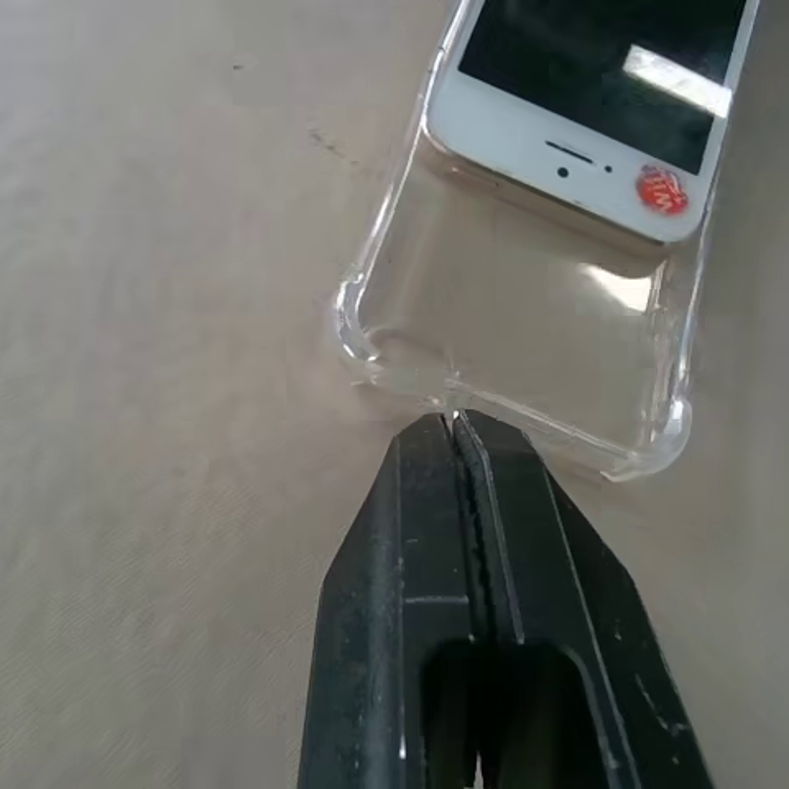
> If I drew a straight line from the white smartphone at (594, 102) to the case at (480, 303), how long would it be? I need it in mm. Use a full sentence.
The distance from the white smartphone at (594, 102) to the case at (480, 303) is 47 millimeters.
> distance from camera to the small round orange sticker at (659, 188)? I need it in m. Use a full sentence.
From the viewpoint of this photo, the small round orange sticker at (659, 188) is 0.122 meters away.
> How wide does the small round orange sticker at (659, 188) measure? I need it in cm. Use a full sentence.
The true width of the small round orange sticker at (659, 188) is 1.0 centimeters.
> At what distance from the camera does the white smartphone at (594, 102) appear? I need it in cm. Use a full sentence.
Along the camera's viewing axis, the white smartphone at (594, 102) is 12.5 centimeters out.
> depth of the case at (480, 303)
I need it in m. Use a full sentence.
From where the picture was taken, the case at (480, 303) is about 0.120 meters away.
